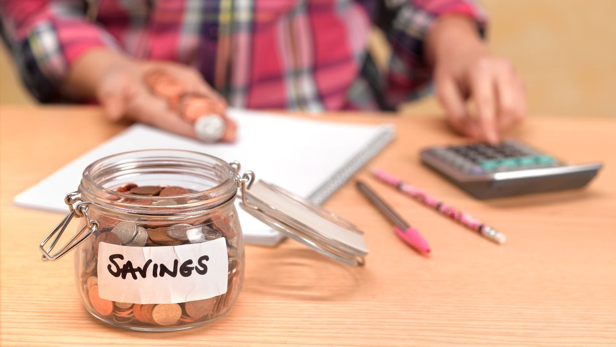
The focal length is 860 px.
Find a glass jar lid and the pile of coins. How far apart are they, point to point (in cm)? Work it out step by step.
Glass jar lid: at (305, 222), depth ≈ 51.0 cm
Pile of coins: at (158, 239), depth ≈ 47.3 cm
Gap in the image plane ≈ 8.1 cm
Depth gap = 51.0 − 47.3 = 3.7 cm
Distance = √(gap in the image plane² + depth gap²) = √(8.1² + 3.7²) = 8.9 cm
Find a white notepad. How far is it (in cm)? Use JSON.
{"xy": [254, 149], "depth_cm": 76.2}
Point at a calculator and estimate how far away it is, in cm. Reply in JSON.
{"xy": [505, 169], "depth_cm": 70.2}
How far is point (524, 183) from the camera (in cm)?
69.4
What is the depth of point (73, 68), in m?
0.960
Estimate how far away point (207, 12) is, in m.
0.978
